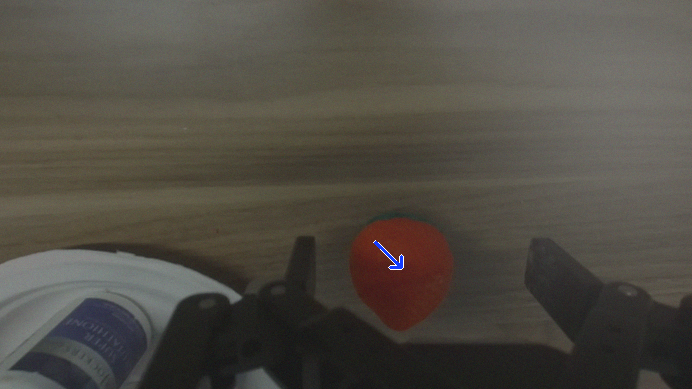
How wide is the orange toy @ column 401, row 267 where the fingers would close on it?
I'd estimate 4.5 cm.
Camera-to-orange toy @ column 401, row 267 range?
Roughly 15.5 cm from the viewpoint.
